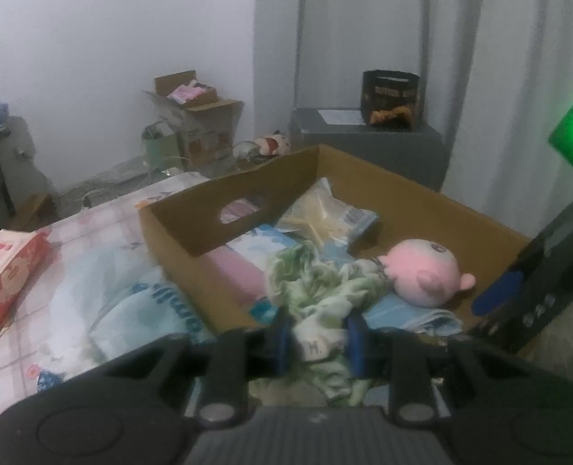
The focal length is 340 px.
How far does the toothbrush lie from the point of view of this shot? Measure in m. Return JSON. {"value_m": null}
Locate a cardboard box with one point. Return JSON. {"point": [269, 180]}
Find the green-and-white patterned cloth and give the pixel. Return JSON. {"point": [319, 284]}
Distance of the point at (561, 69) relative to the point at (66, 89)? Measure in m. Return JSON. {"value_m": 2.174}
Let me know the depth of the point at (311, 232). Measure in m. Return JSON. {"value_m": 0.442}
